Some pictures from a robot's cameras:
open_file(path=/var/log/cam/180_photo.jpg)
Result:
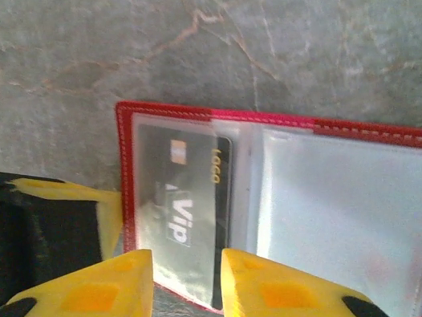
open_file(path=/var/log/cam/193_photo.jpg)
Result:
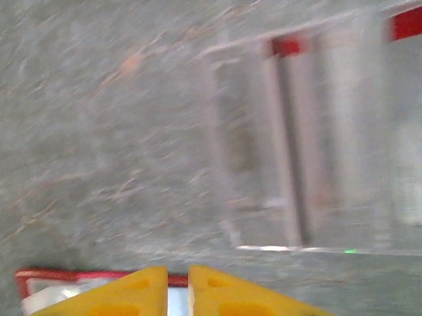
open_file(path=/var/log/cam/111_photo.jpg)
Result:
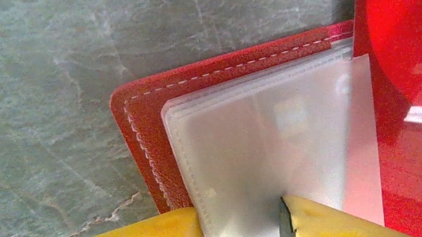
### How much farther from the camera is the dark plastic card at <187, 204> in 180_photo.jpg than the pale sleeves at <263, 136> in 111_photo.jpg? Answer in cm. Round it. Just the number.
7

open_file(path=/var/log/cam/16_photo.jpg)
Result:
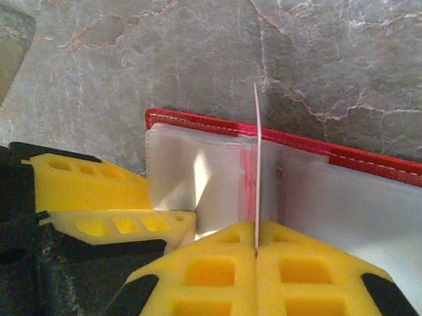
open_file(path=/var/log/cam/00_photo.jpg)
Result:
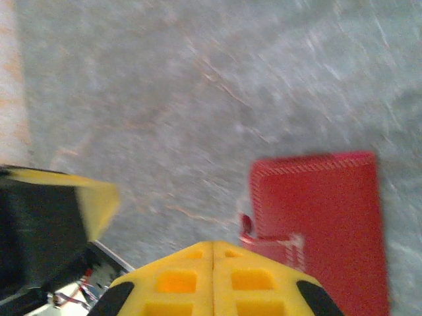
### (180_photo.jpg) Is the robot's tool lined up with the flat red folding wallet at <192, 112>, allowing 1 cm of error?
no

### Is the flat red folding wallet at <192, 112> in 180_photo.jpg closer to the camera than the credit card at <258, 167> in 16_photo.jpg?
no

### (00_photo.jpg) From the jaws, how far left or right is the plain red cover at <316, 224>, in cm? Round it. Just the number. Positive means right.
6

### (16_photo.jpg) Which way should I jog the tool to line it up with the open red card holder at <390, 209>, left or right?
right

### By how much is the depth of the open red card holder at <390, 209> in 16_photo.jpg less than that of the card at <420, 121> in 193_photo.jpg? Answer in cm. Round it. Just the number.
5

